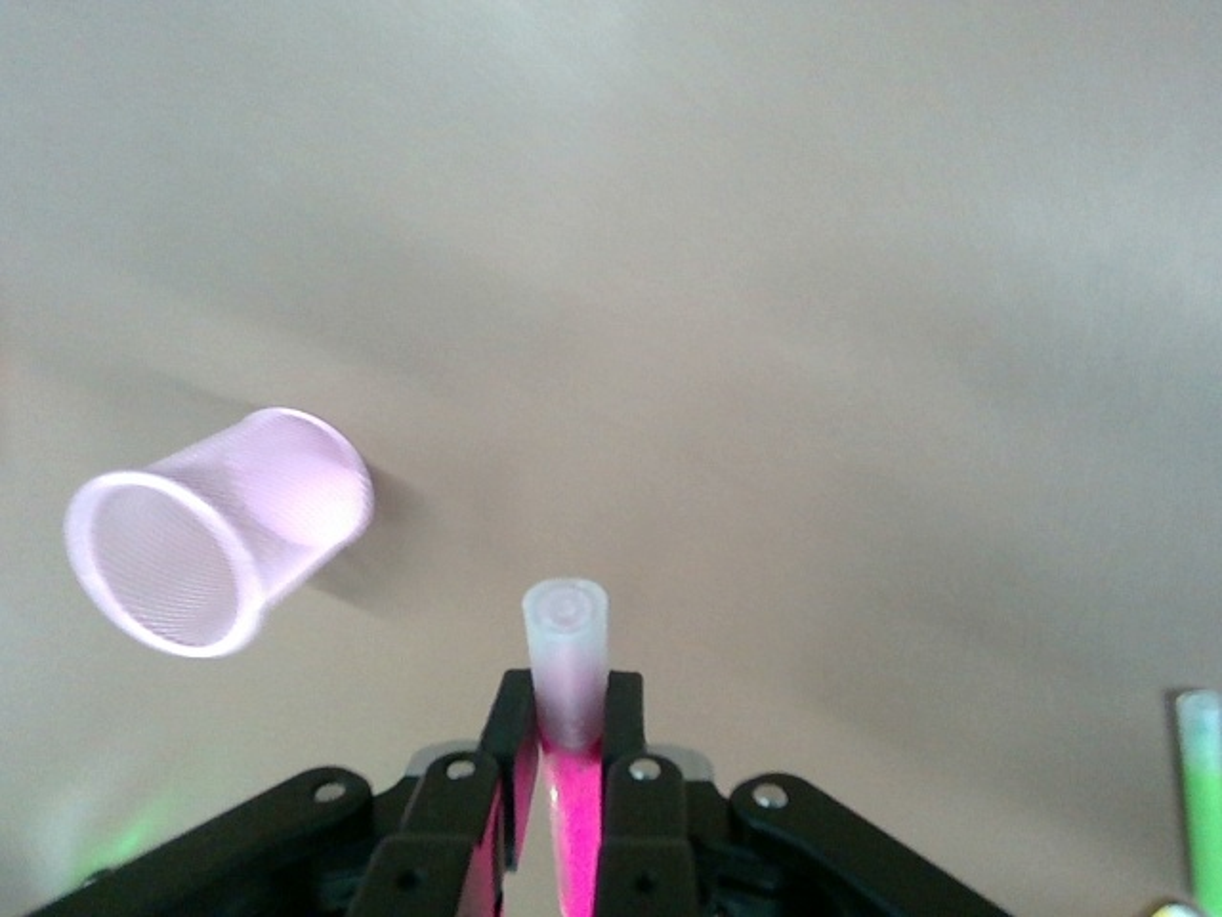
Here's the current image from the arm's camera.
the pink cup est. width:
82 mm
the pink marker observed depth:
144 mm
measured depth of the pink cup:
301 mm
direct distance the pink cup at pixel (220,526)–the pink marker at pixel (566,671):
220 mm
